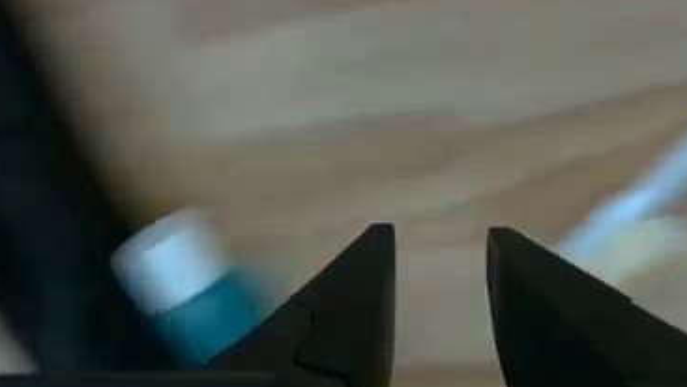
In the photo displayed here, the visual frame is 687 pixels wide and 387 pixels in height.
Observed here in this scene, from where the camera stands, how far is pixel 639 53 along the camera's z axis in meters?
0.125

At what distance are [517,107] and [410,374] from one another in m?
0.106

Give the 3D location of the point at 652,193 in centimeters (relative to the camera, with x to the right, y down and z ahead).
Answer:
(7.4, 0.0, 14.1)

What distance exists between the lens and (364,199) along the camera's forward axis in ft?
0.566

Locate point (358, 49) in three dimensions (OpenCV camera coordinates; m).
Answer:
(0.004, -0.036, 0.147)

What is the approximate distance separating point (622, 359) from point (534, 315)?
0.063ft

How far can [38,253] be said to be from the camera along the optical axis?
194mm

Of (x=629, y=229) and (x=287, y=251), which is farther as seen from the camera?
(x=287, y=251)

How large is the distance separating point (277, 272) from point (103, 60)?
0.083 meters

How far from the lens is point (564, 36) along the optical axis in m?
0.128

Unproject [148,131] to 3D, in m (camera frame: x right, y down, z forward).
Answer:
(-0.058, -0.019, 0.186)

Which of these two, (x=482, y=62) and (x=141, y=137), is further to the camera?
(x=141, y=137)

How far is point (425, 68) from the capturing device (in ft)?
0.473

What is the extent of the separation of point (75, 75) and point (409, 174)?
0.104m

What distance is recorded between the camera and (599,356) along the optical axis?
0.204ft

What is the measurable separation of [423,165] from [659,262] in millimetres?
65

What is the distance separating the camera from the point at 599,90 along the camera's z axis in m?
0.132

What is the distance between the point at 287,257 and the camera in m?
0.195

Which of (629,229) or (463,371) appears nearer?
(629,229)

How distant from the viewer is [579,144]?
0.141 m

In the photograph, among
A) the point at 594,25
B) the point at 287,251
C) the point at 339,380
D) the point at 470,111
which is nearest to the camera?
the point at 339,380

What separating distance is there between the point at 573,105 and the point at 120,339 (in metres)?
0.153

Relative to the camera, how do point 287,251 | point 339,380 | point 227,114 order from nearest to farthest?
point 339,380 < point 227,114 < point 287,251
